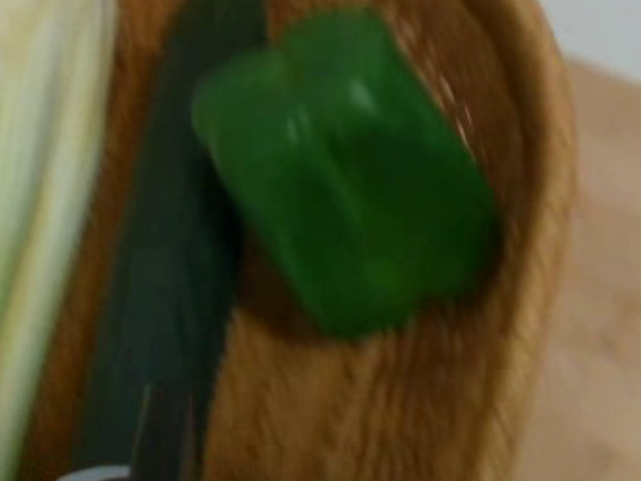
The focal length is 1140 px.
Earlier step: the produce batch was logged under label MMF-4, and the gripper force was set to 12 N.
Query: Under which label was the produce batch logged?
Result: MMF-4
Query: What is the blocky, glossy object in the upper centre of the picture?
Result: A bell pepper
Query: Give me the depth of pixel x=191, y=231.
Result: Pixel x=191, y=231 sits about 323 mm away.
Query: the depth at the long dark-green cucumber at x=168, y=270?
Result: 316 mm from the camera.
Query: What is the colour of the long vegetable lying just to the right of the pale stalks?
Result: Dark green
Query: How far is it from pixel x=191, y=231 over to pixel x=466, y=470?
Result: Around 111 mm, point to point.
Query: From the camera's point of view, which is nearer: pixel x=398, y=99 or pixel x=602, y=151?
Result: Pixel x=398, y=99 is in front.
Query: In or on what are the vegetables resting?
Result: The vegetables are resting in a wooden tray with a raised rim.
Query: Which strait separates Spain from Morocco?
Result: The Strait of Gibraltar separates Spain from Morocco.
